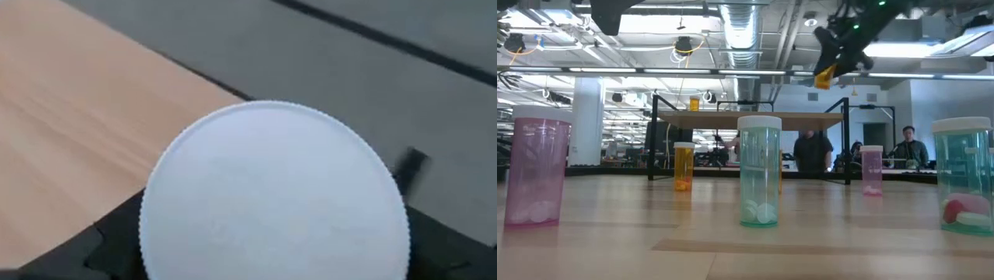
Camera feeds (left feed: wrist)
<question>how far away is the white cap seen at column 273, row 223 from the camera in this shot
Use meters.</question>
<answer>~0.07 metres</answer>
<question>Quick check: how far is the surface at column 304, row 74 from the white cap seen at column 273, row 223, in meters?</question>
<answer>~1.61 metres</answer>
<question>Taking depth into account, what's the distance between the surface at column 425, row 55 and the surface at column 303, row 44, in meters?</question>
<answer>~0.50 metres</answer>
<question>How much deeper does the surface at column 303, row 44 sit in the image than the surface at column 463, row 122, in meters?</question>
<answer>~0.23 metres</answer>
